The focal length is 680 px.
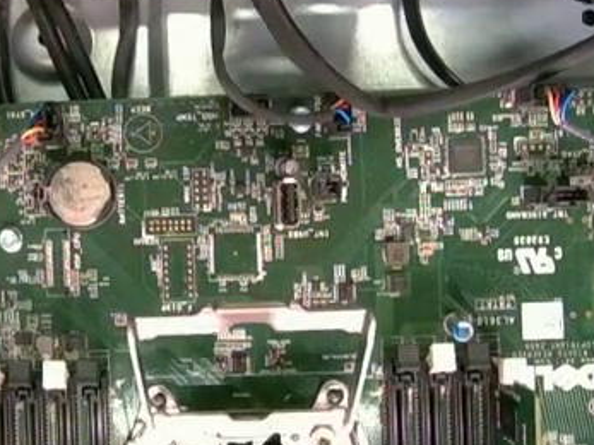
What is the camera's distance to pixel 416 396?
0.719 ft

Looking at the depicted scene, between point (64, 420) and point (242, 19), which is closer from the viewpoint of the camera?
point (64, 420)

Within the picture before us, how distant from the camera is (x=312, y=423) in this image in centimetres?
21.0

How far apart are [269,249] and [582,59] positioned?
109mm

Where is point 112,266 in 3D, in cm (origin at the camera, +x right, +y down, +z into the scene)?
(-5.9, 1.4, 21.1)

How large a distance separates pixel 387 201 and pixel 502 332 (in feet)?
0.181

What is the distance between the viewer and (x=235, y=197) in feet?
0.708

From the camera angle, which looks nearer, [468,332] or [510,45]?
[468,332]

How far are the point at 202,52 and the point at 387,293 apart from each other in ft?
0.330

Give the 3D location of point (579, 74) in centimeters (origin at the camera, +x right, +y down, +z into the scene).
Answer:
(9.2, -4.9, 23.6)

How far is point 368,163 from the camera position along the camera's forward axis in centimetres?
22.1

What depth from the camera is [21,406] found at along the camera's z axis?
0.666 ft

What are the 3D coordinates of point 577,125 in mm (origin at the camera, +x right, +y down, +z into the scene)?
(88, -31, 228)

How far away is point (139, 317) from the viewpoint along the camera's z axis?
0.212 m

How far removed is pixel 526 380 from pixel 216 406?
9.2 centimetres

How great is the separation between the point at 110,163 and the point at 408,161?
0.095m

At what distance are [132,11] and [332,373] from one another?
0.137m

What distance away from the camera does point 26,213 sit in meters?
0.208

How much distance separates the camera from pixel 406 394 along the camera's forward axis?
21.9 cm

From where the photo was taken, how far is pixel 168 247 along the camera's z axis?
0.700ft
